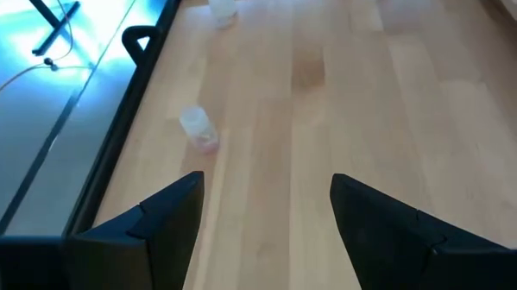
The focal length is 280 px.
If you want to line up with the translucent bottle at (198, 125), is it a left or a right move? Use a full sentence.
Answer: From the hand's current position, the translucent bottle at (198, 125) is to the left.
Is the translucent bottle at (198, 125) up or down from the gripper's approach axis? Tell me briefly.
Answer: Move down.
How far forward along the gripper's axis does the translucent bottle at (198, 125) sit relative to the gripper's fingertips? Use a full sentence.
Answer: Only counting the approach direction, the translucent bottle at (198, 125) is forward of the fingertip plane by 21.7 cm.
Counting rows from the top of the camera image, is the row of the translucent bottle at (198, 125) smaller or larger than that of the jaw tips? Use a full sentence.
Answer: The row number is smaller for the translucent bottle at (198, 125).
